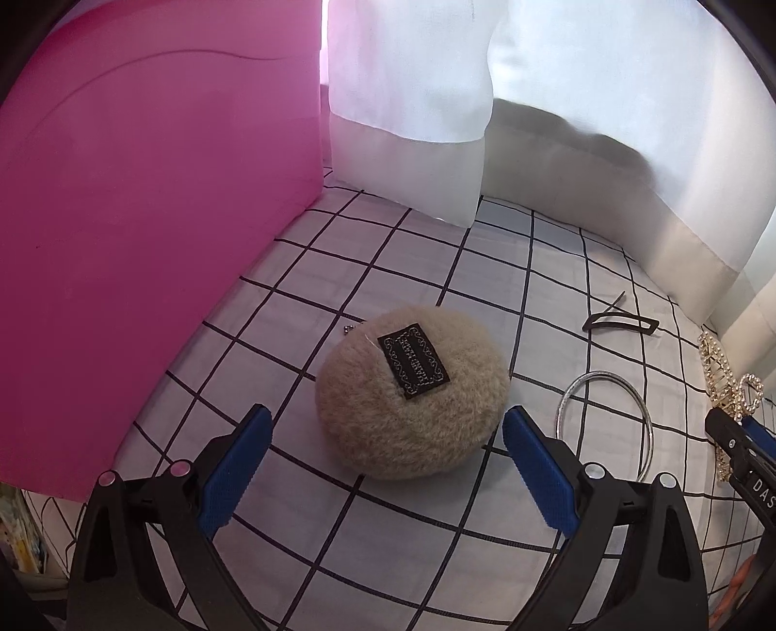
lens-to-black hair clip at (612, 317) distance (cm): 15.6
